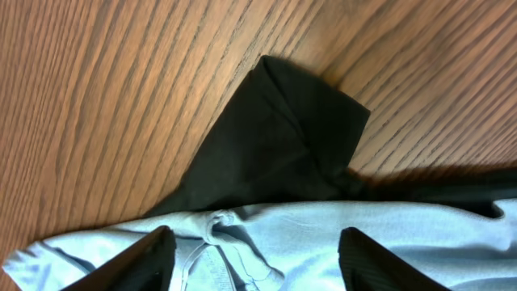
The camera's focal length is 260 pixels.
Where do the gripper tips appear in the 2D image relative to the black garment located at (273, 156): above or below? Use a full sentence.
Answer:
The gripper tips appear below the black garment located at (273, 156) in the 2D image.
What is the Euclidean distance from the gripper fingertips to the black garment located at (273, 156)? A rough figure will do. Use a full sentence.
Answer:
Measured from the fingertips, the black garment located at (273, 156) is 75 millimetres away.
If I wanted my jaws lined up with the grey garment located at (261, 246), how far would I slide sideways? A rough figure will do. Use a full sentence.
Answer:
The left/right displacement of the grey garment located at (261, 246) relative to the tool tip is 3 millimetres right.
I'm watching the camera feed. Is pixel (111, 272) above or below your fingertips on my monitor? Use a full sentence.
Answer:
Pixel (111, 272) appears below the fingertips in the shot.
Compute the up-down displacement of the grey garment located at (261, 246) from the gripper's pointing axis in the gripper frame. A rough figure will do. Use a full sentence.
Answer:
In the gripper's frame, the grey garment located at (261, 246) sits relative to its pointing line, up or down, at 67 millimetres down.
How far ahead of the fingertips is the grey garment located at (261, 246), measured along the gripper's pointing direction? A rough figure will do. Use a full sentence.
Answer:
Only counting the approach direction, the grey garment located at (261, 246) is forward of the fingertip plane by 62 millimetres.
